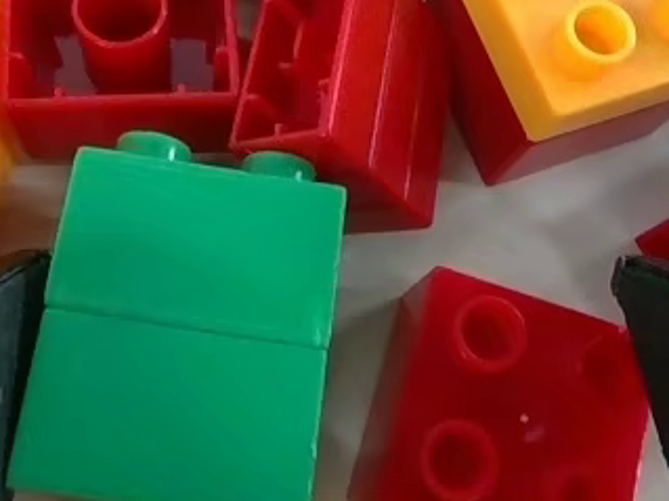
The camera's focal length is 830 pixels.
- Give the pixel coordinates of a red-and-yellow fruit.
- I can't find the red-and-yellow fruit in this picture.
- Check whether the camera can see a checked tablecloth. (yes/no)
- no
